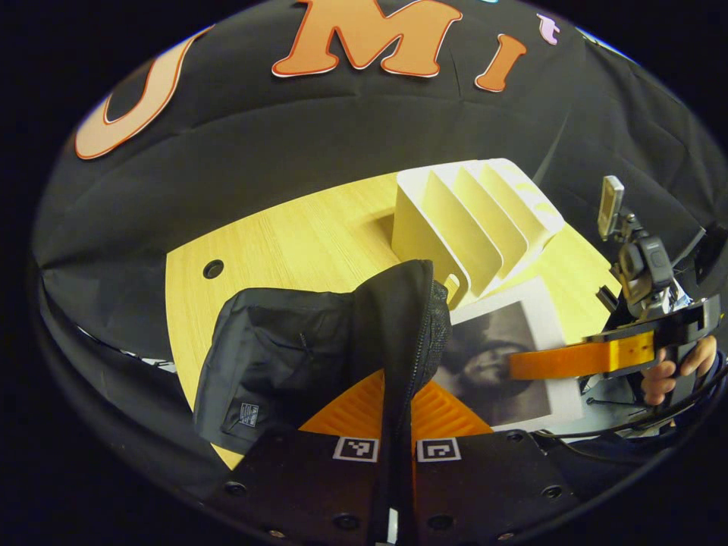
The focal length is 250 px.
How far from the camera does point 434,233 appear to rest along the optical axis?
1.167 ft

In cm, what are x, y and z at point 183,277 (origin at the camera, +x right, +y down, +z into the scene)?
(-47.0, 1.1, 50.2)

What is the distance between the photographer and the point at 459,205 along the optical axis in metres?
0.38

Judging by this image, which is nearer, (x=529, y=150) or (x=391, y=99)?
(x=391, y=99)

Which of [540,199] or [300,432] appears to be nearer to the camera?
[300,432]

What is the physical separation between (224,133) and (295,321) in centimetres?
44.0

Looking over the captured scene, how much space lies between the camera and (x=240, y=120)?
1.128ft

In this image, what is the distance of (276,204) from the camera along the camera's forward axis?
0.62m

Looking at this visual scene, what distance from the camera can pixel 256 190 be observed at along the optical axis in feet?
1.79

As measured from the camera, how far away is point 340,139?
50.2cm

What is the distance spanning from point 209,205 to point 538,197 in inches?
30.66

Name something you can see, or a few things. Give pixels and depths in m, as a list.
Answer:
- black schoolbag (286, 349): 0.329 m
- cream bookshelf (468, 220): 0.376 m

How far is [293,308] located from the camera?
1.160 ft

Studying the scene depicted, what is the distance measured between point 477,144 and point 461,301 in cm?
60.5

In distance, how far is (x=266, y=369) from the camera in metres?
0.31

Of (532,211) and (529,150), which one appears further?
(529,150)

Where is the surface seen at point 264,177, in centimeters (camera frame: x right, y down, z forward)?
(-24.9, -26.2, 51.7)

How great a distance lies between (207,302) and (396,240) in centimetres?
45.0
